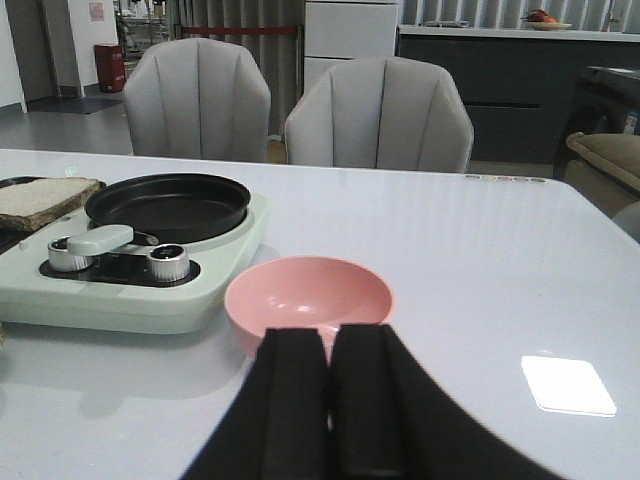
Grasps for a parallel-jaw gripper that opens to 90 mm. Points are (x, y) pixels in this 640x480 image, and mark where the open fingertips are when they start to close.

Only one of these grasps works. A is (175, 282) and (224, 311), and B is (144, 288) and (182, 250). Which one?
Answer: B

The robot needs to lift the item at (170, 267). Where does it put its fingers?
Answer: [[134, 272], [202, 265]]

